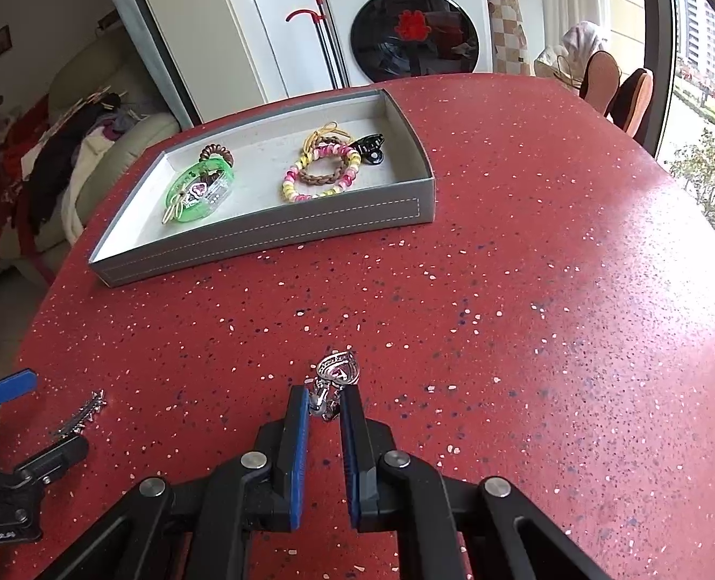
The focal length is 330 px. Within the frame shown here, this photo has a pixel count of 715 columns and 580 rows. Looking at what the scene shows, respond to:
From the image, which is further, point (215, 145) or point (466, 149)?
point (215, 145)

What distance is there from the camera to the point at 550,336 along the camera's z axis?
0.158m

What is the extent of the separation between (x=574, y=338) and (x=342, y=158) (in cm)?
22.4

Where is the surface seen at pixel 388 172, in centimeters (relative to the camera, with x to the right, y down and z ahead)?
(2.7, -9.9, 26.7)

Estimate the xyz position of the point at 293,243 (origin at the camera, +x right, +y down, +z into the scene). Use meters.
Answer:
(-0.045, -0.033, 0.230)

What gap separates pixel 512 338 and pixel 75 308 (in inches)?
14.99

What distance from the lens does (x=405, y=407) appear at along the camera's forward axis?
14.9 cm

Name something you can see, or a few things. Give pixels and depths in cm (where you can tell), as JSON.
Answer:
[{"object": "tray", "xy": [266, 240], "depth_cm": 22.4}, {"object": "washing machine", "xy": [417, 27]}, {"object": "small silver charm", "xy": [339, 369], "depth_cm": 13.5}]

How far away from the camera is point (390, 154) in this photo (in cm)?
28.8

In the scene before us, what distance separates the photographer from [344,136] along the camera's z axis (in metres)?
0.333

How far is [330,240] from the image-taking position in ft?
0.751

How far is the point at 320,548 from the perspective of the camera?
111mm

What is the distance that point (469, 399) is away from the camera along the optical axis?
146 millimetres

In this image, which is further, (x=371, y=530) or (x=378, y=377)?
(x=378, y=377)

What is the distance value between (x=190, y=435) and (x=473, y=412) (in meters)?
0.149

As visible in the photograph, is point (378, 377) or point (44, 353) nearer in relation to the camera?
point (378, 377)

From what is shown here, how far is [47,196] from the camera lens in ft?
2.433

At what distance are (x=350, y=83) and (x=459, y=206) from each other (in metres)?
1.180
